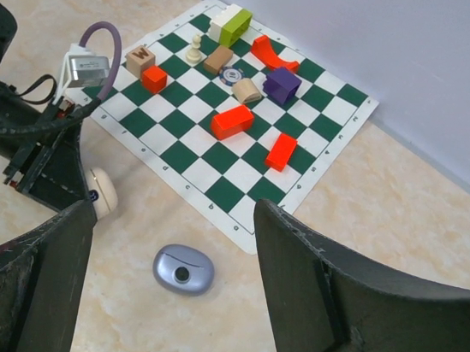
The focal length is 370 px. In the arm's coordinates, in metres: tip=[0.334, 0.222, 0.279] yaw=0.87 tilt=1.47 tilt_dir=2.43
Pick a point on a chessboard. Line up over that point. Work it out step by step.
Chessboard: pixel (217, 172)
Spot straight below the gripper: (142, 328)
Gap right in the picture: about 0.081 m
Gap up in the picture: about 0.181 m
Picture right, in the arm's axes = (cos(yaw), sin(yaw)) = (cos(0.87), sin(0.87)) = (0.645, 0.764)
Picture up, in the arm's axes = (-sin(yaw), cos(yaw)) = (-0.764, 0.645)
Move = gap right * picture right + gap up * picture up = 0.081 * (0.645, 0.764) + 0.181 * (-0.764, 0.645) = (-0.086, 0.179) m
Goal = tip + move = (0.334, 0.222) + (-0.086, 0.179) = (0.248, 0.401) m
Distance to move = sqrt((-0.086)^2 + 0.179^2) = 0.199 m
Already lined up (within 0.02 m)? 0.199 >= 0.02, so no
